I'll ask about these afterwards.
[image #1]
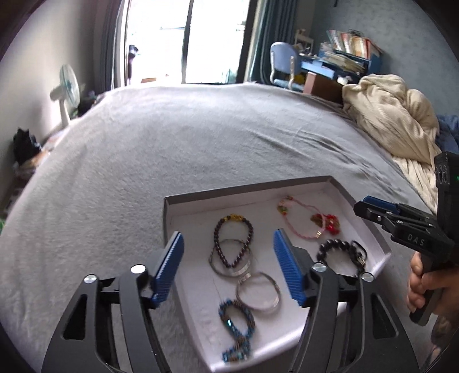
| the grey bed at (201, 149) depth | 14 in |
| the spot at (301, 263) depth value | 3 in |
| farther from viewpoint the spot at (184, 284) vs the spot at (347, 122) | the spot at (347, 122) |
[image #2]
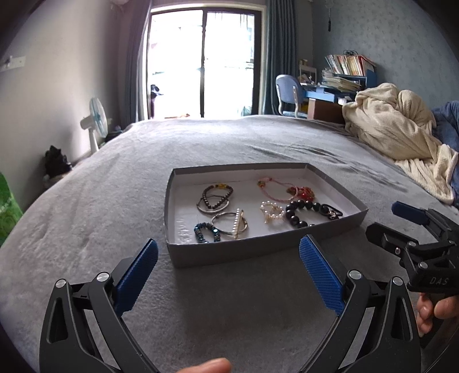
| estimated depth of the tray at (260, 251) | 7 in |
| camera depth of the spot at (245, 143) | 23 in |
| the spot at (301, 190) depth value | 12 in |
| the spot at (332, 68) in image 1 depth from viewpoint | 40 in |
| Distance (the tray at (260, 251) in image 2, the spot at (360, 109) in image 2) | 49 in |
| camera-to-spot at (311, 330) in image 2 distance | 4 in |
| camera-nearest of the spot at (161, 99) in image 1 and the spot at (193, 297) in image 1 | the spot at (193, 297) in image 1 |
